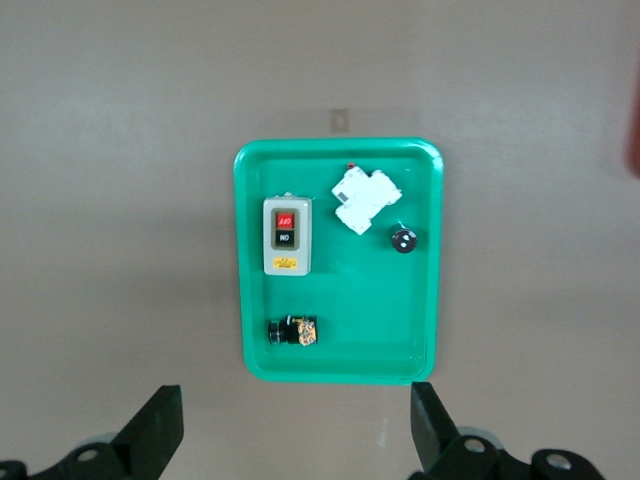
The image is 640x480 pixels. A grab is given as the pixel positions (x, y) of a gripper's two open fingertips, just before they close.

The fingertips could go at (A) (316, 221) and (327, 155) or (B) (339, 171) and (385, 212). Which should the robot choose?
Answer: B

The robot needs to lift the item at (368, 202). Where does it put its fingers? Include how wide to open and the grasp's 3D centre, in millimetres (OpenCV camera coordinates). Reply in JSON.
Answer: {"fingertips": [[337, 170], [382, 215]], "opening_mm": 83, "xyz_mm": [48, -67, 508]}

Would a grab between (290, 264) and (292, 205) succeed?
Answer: No

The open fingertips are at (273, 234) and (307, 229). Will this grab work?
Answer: No

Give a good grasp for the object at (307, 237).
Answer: [[262, 232], [320, 234]]

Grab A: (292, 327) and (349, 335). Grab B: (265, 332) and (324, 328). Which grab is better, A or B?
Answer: B

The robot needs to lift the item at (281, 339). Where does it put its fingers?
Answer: [[264, 332], [325, 323]]

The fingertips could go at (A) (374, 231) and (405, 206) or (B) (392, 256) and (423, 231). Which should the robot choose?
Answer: B

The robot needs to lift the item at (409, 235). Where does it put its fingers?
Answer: [[384, 247], [418, 225]]

